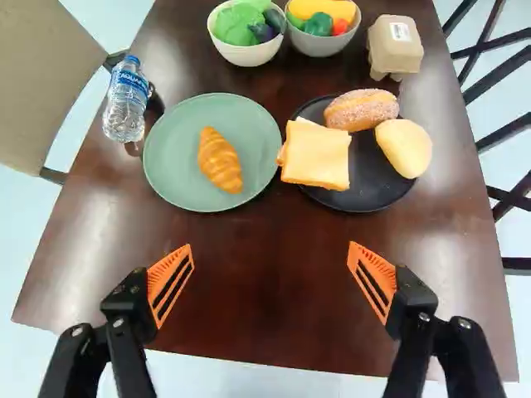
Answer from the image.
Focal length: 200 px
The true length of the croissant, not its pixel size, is 11.0 cm.
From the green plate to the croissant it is 11.0 cm.
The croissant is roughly 6.7 cm across.
